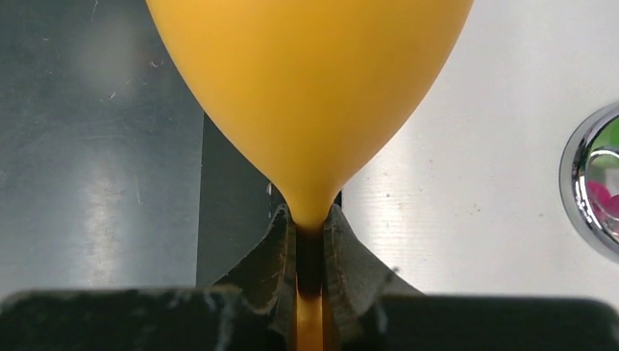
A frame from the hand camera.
[request] Can you estimate how far pixel (x=483, y=223) is from the bowl @ (x=311, y=45)? I need it in meters.
[reply] approximately 0.333 m
[request] Is the camera closer to the bowl @ (x=311, y=45) than to pixel (x=15, y=27)?
[reply] yes
[request] From where this photo was taken, how far away is pixel (x=527, y=140)? I need it in meters.
[reply] approximately 0.363 m
[request] Say whether pixel (x=310, y=246) is located less than 0.2 m from the camera that shot this.
[reply] yes
[request] what depth is pixel (x=483, y=223) at
I need it in meters.
[reply] approximately 0.361 m
[request] distance camera pixel (x=160, y=85)
I need it in meters.
[reply] approximately 0.406 m
[request] Compare pixel (x=434, y=230) with pixel (x=323, y=209): which one is closer to the camera?
[reply] pixel (x=323, y=209)
